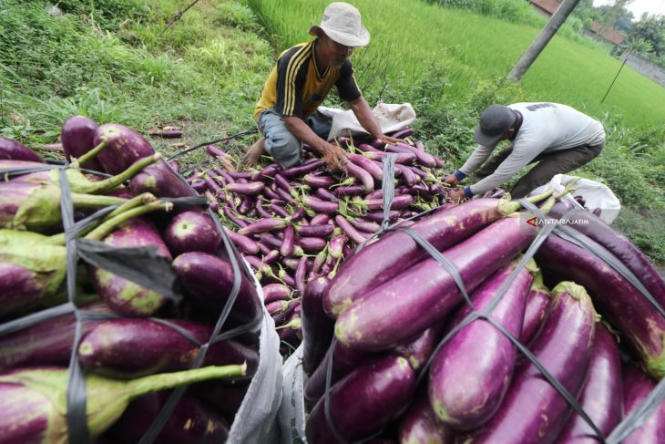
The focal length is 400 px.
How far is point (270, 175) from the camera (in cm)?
181.6
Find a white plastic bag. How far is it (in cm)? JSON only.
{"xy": [380, 112], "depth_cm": 220.2}
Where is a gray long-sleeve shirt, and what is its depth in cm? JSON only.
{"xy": [536, 140], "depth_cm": 206.3}
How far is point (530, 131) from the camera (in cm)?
205.4
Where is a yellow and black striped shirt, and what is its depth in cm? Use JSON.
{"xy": [304, 83], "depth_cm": 200.2}
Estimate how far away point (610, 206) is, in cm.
192.8
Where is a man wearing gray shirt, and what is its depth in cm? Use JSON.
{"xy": [528, 146], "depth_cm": 206.6}
